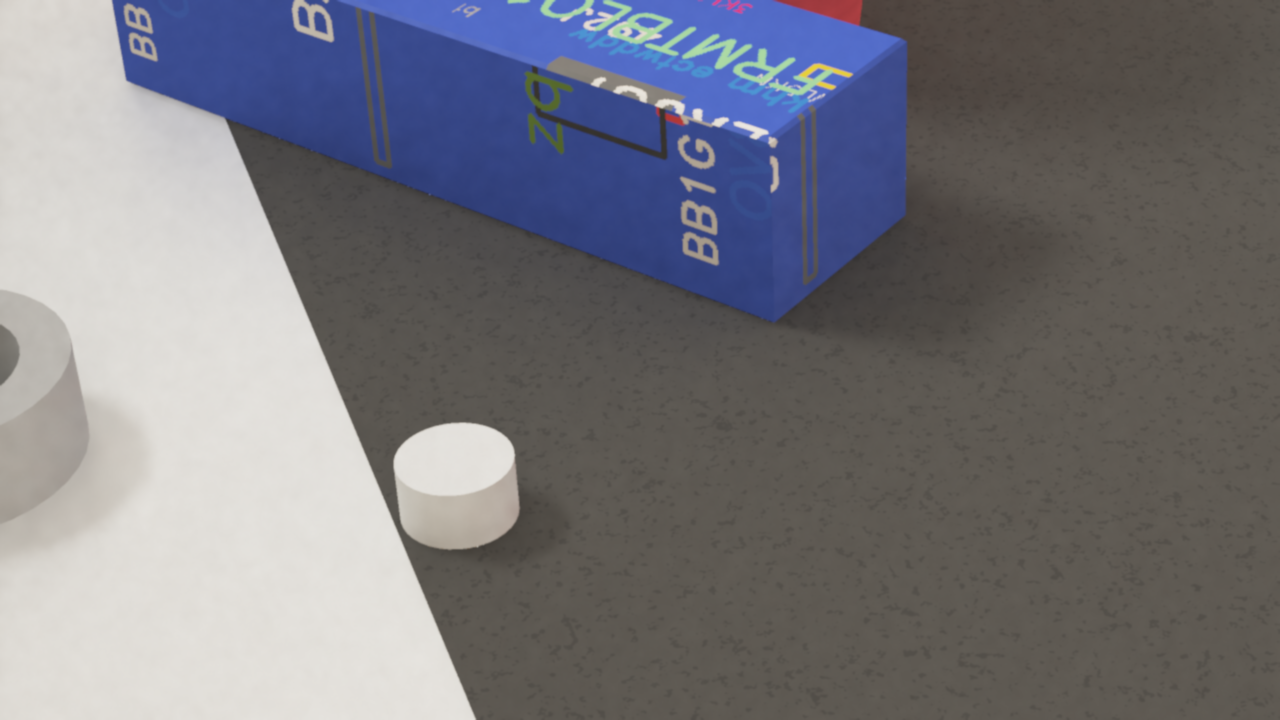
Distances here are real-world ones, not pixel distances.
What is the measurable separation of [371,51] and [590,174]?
0.180 feet

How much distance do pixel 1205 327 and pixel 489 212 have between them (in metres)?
0.140

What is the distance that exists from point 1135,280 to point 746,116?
0.268ft

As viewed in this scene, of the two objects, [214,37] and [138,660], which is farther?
[214,37]

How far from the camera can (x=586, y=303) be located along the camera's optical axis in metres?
0.501

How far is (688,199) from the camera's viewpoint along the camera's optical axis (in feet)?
1.606

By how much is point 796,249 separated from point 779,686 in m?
0.105

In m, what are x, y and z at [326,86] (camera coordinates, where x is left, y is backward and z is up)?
(0.063, -0.538, 0.055)

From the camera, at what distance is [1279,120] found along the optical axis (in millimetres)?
544

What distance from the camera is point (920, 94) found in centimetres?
56.0

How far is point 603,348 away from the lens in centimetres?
48.9

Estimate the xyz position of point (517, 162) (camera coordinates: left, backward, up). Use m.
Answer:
(0.023, -0.514, 0.038)

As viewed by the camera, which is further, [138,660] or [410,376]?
[410,376]

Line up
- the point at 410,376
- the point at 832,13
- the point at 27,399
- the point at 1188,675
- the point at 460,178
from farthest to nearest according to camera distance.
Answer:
1. the point at 832,13
2. the point at 460,178
3. the point at 410,376
4. the point at 27,399
5. the point at 1188,675

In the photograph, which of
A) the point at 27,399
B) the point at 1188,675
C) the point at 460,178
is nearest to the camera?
the point at 1188,675

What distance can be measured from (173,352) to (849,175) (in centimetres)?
12.9

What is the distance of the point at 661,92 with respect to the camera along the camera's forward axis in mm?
485

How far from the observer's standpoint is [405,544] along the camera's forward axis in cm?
44.4

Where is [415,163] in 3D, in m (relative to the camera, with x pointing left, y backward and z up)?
(0.045, -0.533, 0.039)

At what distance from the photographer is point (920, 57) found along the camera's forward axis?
0.573 metres

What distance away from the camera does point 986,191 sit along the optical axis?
527 millimetres

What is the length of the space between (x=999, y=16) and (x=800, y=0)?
56 mm
